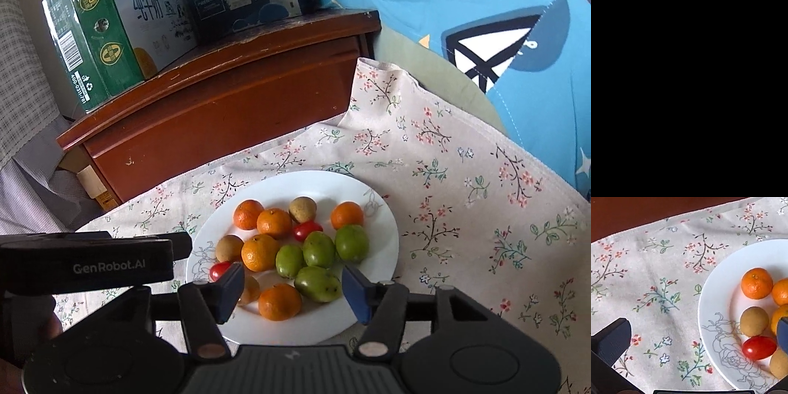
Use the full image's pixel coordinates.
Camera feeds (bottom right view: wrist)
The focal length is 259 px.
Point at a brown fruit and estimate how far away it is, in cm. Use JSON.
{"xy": [753, 321], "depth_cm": 22.2}
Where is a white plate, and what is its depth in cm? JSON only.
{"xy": [777, 252], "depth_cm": 30.0}
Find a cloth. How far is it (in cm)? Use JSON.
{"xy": [608, 282], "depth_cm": 28.4}
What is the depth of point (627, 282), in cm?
28.5
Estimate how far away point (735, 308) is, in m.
0.254
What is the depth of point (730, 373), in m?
0.198
